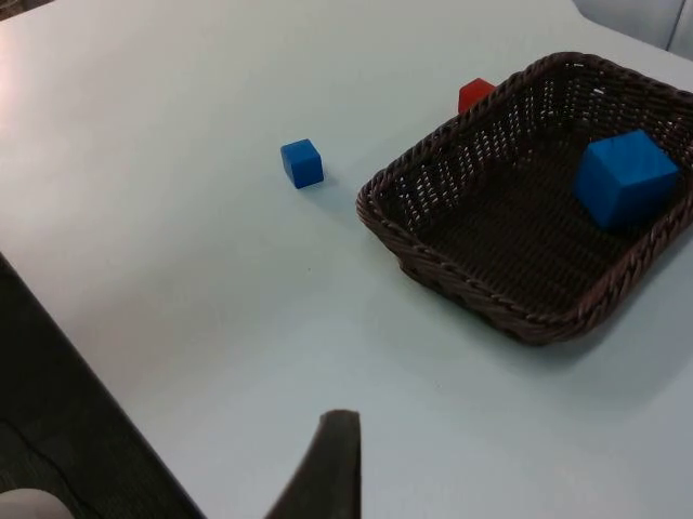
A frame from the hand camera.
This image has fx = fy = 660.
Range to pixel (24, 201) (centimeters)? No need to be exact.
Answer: 59 cm or so.
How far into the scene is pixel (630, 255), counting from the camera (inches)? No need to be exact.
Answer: About 17 in.
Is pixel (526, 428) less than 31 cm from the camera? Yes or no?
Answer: No
